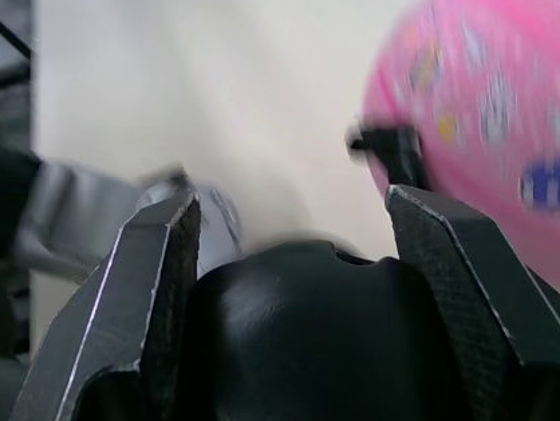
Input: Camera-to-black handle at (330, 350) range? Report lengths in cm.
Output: 7.1 cm.
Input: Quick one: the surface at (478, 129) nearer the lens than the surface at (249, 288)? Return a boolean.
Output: False
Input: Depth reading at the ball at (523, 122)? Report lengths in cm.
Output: 22.6 cm.
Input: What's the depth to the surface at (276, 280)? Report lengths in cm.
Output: 7.9 cm.
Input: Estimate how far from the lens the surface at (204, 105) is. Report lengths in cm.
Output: 46.3 cm.
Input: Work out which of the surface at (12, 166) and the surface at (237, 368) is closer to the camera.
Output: The surface at (237, 368).
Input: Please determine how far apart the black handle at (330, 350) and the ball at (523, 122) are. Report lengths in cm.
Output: 19.1 cm.
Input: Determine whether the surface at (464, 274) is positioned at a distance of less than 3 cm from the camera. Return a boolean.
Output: False
